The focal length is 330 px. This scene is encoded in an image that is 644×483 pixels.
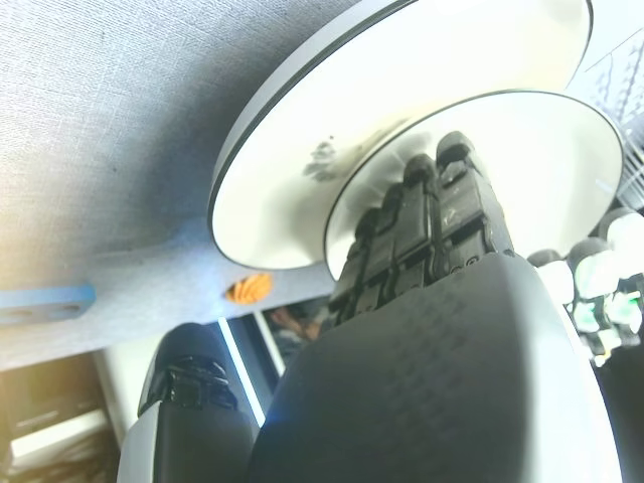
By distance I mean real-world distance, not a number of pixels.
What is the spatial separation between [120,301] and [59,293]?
47 millimetres

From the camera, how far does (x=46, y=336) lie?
0.205 meters

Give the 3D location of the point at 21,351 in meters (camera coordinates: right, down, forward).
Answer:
(-0.205, 0.060, 0.205)

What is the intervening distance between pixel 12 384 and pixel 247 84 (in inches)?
27.86

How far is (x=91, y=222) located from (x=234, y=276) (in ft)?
0.443

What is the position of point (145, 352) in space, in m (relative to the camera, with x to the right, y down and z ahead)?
(-0.316, 0.152, 0.525)

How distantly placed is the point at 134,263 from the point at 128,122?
98 millimetres

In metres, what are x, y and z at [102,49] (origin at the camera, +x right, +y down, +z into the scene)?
(-0.063, -0.054, 0.085)

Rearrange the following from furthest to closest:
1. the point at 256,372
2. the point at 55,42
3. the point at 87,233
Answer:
the point at 256,372, the point at 87,233, the point at 55,42

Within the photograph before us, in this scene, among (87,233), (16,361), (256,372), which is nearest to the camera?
(87,233)

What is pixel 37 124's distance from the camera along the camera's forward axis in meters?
0.092

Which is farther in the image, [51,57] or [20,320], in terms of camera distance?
[20,320]

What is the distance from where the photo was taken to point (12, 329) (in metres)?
0.179

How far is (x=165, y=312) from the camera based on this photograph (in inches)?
10.48

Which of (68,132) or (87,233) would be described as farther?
(87,233)

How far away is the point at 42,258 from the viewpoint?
5.57 inches

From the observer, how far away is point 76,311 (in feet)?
0.595

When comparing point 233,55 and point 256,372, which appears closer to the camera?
point 233,55

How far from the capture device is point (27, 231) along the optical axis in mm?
125

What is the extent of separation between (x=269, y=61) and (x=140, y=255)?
0.124m

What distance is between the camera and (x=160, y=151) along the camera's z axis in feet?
0.403

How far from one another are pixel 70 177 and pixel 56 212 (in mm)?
21

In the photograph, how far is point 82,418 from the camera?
556 mm
